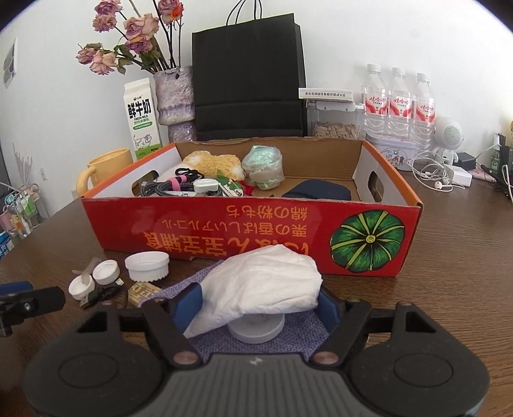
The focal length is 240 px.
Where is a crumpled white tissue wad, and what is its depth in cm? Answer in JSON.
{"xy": [265, 285], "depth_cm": 12.3}
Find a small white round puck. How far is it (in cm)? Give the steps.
Pixel: (256, 327)
Edge pixels: (228, 329), (283, 328)
Span in the image = √((283 - 228)² + (329 - 328)²) = 55 px
Actual span ≈ 3.5 cm
Distance = focal length · actual span / span in the image = 240 · 3.5 / 55 = 15.3 cm
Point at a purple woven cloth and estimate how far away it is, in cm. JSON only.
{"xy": [256, 348], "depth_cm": 13.8}
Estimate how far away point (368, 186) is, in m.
0.283
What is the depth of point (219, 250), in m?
0.203
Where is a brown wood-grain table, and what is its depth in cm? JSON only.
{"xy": [449, 288], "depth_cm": 16.0}
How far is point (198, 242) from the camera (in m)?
0.203
